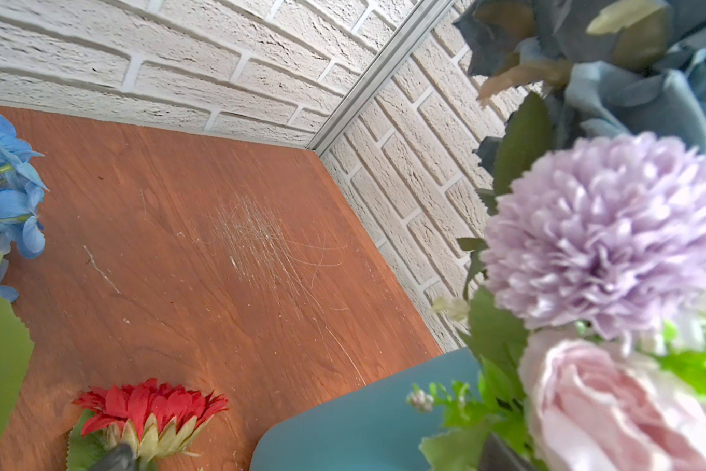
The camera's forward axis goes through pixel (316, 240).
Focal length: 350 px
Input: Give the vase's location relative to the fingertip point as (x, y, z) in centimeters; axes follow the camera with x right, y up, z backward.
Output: (1.9, -8.0, -13.8)
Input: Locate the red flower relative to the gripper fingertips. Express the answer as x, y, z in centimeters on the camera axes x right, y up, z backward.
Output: (-9.5, -4.0, -12.2)
